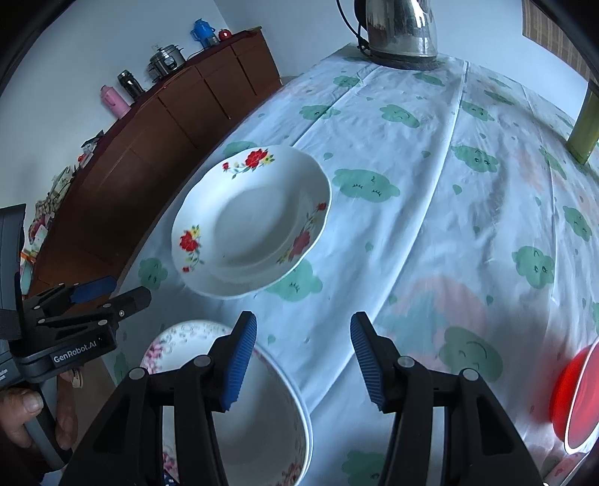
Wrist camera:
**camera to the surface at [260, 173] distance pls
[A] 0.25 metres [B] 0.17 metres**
A

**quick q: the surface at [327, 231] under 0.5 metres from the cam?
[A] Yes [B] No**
A

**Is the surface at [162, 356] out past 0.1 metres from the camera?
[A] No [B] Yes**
B

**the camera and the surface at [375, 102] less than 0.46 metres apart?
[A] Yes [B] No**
A

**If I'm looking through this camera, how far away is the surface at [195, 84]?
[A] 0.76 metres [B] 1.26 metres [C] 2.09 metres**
B

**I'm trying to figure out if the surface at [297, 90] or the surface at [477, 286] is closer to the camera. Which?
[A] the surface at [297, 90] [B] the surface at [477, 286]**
B

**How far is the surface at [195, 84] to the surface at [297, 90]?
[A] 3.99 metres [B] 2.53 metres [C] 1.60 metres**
C

